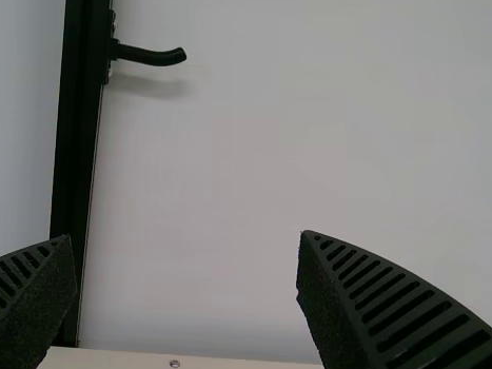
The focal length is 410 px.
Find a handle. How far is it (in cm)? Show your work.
Pixel: (150, 55)
Opposite edges: (111, 49), (186, 59)
Size in the image = √((186 − 111)² + (59 − 49)²) = 76 px
Actual size ≈ 9.0 cm
Distance from the camera = focal length × actual size / size in the image = 410 × 9.0 / 76 = 48.6 cm
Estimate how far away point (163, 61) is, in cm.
49.4
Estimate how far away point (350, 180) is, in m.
0.585
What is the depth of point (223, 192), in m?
0.566
